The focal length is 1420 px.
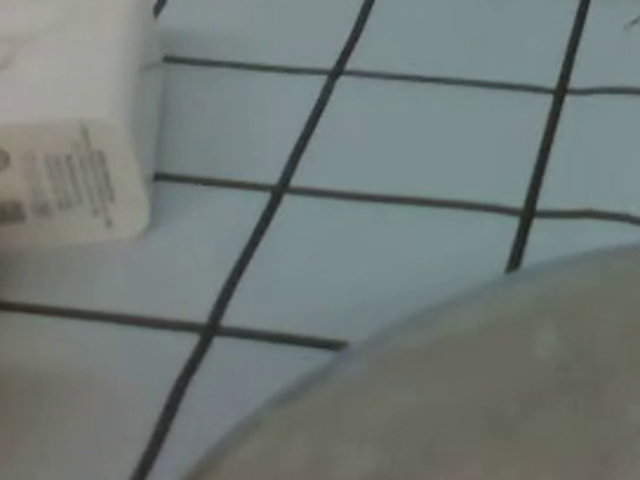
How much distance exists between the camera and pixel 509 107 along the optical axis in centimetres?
29.8

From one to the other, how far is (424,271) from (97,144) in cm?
6.4

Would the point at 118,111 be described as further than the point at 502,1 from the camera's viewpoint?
No

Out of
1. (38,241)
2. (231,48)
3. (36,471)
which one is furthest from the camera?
(231,48)

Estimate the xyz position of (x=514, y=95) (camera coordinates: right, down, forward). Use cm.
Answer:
(4.1, -3.1, 30.2)

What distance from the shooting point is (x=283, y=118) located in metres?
0.302

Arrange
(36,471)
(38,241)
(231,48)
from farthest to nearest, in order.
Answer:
(231,48)
(38,241)
(36,471)

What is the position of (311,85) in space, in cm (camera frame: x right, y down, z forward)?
(-0.2, -3.3, 31.0)

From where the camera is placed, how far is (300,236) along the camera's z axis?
0.892 feet

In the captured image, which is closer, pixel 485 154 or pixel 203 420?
pixel 203 420

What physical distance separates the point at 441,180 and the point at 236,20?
78 millimetres

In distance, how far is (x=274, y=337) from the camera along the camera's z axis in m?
0.252

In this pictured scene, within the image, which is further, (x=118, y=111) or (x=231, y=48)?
(x=231, y=48)

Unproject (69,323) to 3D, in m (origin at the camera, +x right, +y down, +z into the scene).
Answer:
(-0.044, 0.015, 0.258)

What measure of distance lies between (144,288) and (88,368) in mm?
21

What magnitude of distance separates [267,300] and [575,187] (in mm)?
66

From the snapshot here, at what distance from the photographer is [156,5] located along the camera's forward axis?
0.341 metres

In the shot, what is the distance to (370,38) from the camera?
0.323m

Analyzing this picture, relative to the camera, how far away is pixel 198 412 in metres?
0.240

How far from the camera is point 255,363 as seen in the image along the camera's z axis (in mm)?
247

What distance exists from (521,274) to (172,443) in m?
0.063

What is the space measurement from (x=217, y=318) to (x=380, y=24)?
100mm

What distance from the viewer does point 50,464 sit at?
23.3 cm
